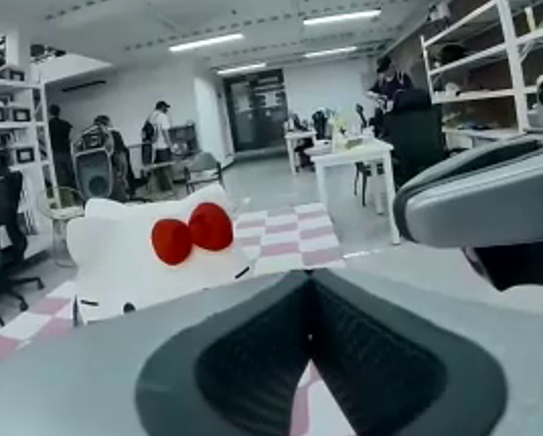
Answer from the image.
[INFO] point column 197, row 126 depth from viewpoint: 4.62m.
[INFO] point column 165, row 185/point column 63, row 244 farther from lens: Point column 165, row 185.
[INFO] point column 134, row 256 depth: 0.40m.
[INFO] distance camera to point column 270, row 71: 4.76m.
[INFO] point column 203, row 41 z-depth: 4.17m.
